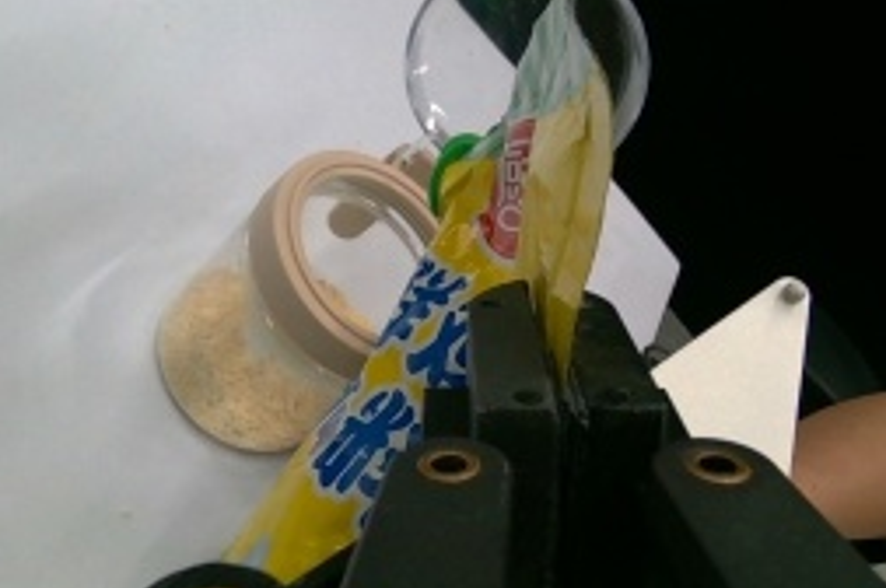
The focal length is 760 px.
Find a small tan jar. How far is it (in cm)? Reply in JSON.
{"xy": [264, 341], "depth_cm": 23.9}
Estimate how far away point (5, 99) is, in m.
0.29
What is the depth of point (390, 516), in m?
0.07
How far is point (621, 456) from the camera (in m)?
0.08
